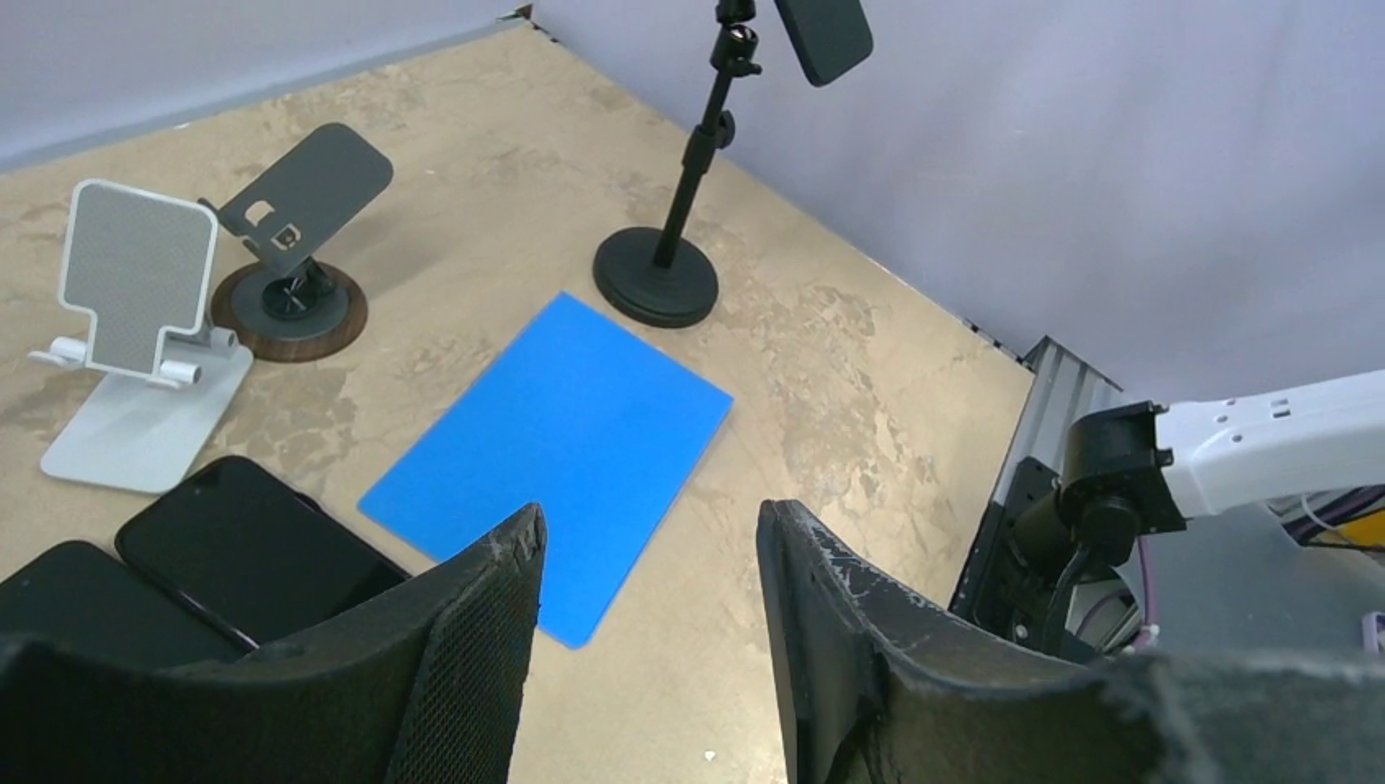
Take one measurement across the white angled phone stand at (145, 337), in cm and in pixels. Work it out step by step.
Actual size: about 15.9 cm
Endpoints: (106, 484), (183, 200)
Apparent size = sqrt((183 - 106)^2 + (484 - 200)^2) = 294 px
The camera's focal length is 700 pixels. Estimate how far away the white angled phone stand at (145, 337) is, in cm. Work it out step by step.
Depth = focal length * actual size / apparent size = 700 * 15.9 / 294 = 37.9 cm
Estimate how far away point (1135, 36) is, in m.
0.583
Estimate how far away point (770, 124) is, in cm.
79.9
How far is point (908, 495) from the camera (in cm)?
57.3
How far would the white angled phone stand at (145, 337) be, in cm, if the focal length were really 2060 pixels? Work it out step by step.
Depth = focal length * actual size / apparent size = 2060 * 15.9 / 294 = 111.4 cm
